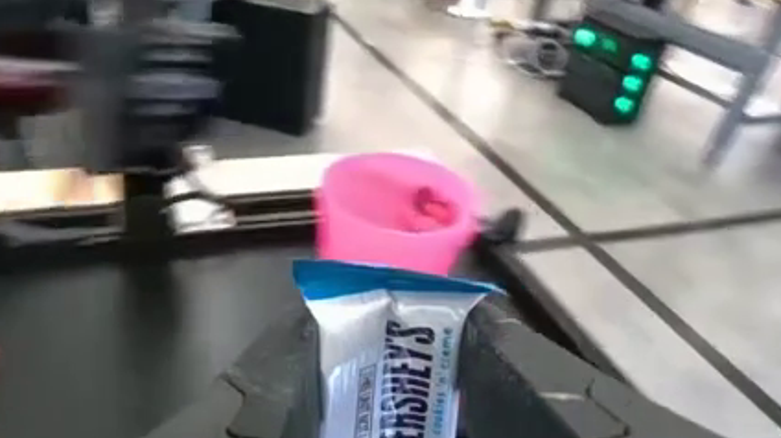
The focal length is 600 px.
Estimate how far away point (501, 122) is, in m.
3.16
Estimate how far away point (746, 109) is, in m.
2.82
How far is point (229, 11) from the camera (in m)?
2.52
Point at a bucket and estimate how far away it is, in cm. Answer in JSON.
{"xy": [393, 201], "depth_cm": 62.2}
